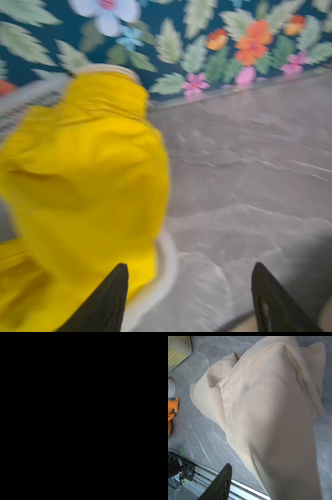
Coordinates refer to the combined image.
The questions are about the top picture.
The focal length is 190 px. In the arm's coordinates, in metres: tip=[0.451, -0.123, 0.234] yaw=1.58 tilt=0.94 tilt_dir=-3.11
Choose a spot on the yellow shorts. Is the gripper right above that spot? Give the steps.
Yellow shorts: at (85, 172)
Going straight down, the gripper lands at: (193, 272)
Gap right in the picture ≈ -0.122 m
Gap up in the picture ≈ 0.098 m
Picture right, in the arm's axes = (cos(yaw), sin(yaw)) = (cos(1.58), sin(1.58)) = (-0.009, 1.000)
Picture up, in the arm's axes = (-sin(yaw), cos(yaw)) = (-1.000, -0.009)
Move = gap right * picture right + gap up * picture up = -0.122 * (-0.009, 1.000) + 0.098 * (-1.000, -0.009) = (-0.097, -0.123) m
Goal = tip + move = (0.451, -0.123) + (-0.097, -0.123) = (0.354, -0.246) m
Distance to move = sqrt((-0.097)^2 + (-0.123)^2) = 0.157 m
Lined up (within 0.02 m)? 0.157 >= 0.02, so no
